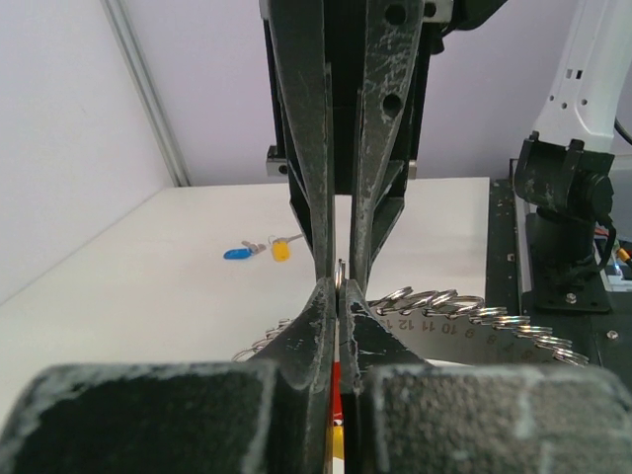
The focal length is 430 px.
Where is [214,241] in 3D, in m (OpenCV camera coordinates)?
(-0.168, 0.008, 0.723)

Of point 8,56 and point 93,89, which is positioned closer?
point 8,56

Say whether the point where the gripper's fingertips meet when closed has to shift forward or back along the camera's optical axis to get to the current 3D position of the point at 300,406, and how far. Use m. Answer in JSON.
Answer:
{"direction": "back", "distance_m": 0.106}

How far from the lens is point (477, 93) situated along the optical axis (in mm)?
716

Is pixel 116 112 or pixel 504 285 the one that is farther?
pixel 116 112

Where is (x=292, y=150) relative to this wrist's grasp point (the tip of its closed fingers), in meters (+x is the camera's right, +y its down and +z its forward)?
(-0.018, -0.059, 0.051)

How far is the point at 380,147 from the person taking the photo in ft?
0.539

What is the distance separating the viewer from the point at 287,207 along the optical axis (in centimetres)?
77.8

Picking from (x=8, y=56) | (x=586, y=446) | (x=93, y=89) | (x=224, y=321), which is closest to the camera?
(x=586, y=446)

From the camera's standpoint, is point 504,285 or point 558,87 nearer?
point 558,87

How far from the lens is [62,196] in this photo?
0.774m

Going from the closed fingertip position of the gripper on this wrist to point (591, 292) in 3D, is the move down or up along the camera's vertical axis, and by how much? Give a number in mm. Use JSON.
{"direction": "down", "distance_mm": 40}

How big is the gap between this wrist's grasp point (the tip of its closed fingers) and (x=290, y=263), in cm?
47.3

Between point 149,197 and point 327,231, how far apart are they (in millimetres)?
886

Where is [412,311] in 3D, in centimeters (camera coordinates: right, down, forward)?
(3.4, 2.6, 14.8)

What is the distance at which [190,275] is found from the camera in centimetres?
64.6

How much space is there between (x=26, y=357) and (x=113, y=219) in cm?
37.7

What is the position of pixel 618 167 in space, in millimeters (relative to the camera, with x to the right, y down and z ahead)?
(491, -113, 655)

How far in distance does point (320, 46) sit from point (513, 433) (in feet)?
0.518

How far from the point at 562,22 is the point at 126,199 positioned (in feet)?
2.797

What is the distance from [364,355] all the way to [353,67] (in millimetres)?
125

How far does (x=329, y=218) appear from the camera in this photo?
0.164m

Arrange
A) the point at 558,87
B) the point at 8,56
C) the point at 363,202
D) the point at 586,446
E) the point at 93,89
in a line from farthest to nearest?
1. the point at 93,89
2. the point at 8,56
3. the point at 558,87
4. the point at 363,202
5. the point at 586,446

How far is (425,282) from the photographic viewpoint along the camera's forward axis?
0.517 meters

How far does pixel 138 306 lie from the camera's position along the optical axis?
0.600m

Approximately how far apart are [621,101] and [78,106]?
926 mm

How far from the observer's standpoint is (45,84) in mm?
739
